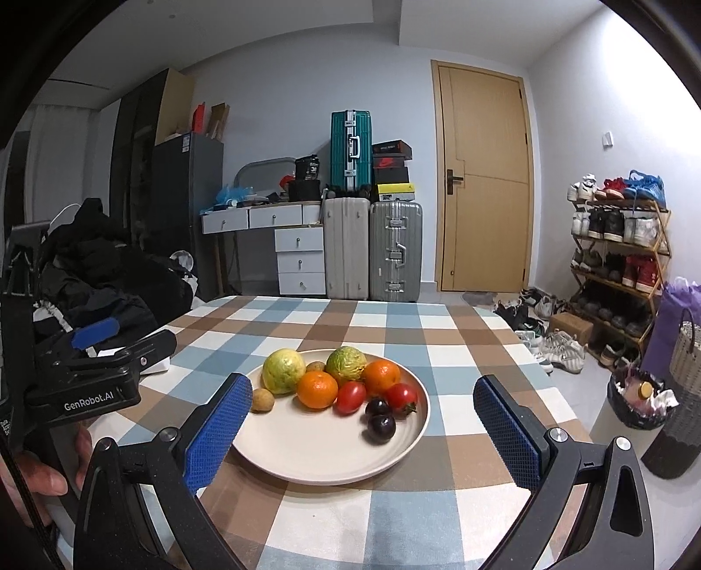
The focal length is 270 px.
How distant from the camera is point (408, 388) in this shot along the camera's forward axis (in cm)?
25.3

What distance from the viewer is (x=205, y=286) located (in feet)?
6.49

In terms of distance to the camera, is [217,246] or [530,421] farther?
[217,246]

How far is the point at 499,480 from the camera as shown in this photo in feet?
0.55

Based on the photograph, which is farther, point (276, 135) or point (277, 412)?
point (276, 135)

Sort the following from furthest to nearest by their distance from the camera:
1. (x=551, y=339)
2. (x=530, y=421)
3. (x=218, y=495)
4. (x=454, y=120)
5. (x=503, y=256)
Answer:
(x=503, y=256) → (x=454, y=120) → (x=551, y=339) → (x=218, y=495) → (x=530, y=421)

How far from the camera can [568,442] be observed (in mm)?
56

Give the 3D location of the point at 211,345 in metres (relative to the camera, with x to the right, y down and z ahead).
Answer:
(-0.255, 0.071, 0.398)

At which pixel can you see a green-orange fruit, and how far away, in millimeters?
(346, 365), 278 millimeters

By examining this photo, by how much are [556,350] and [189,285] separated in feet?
5.33

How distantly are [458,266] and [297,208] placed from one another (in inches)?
56.95

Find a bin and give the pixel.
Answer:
[657,421]

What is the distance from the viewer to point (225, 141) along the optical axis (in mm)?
2003

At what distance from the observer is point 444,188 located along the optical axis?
206.5 centimetres

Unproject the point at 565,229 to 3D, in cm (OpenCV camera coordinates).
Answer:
(162.8, -59.0, 165.8)

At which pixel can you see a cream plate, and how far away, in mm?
(324, 456), 203 mm

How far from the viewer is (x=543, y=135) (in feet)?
5.53

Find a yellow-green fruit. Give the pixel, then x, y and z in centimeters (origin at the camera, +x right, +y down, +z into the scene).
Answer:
(284, 371), at (-8.3, 7.1, 26.7)

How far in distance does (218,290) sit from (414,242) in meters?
1.71

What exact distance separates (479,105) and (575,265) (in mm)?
1653

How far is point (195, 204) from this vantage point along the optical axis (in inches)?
68.59
